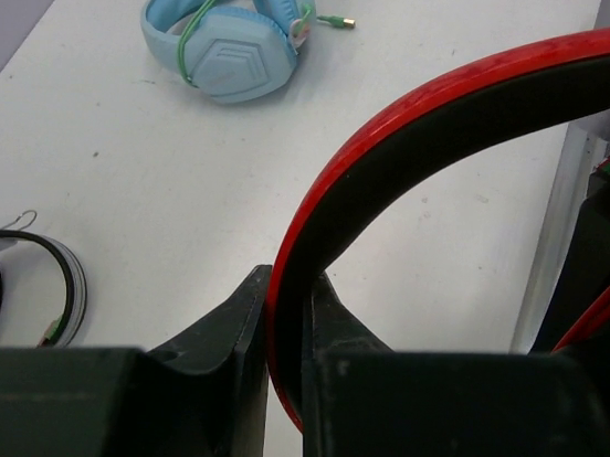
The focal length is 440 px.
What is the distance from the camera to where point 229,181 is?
461mm

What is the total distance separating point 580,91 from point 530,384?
76 mm

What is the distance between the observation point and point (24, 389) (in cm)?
3.2

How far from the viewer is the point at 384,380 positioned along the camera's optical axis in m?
0.032

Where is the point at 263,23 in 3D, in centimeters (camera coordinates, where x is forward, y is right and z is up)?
(42.4, -4.1, 20.1)

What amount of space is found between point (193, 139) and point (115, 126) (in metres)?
0.108

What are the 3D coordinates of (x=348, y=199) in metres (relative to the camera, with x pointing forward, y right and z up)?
(0.107, 0.011, 0.007)

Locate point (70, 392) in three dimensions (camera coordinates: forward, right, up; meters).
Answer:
(0.032, -0.017, -0.012)

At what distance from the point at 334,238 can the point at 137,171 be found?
1.402 ft

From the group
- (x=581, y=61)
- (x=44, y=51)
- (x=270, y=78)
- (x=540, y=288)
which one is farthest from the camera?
(x=44, y=51)

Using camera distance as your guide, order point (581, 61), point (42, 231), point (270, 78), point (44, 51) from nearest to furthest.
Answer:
point (581, 61), point (270, 78), point (42, 231), point (44, 51)

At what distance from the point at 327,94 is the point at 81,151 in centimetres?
29.8

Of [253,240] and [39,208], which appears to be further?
[39,208]

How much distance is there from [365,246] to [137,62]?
381mm

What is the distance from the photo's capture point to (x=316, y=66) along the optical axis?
19.51 inches

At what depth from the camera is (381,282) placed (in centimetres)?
39.4

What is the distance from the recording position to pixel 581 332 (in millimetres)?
170

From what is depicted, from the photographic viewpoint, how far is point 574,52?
0.271ft

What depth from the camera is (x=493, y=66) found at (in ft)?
0.290

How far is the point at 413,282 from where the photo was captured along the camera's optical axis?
38.9 cm

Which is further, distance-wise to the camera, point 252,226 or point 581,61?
point 252,226

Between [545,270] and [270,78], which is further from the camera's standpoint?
[270,78]

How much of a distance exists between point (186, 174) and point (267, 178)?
93mm
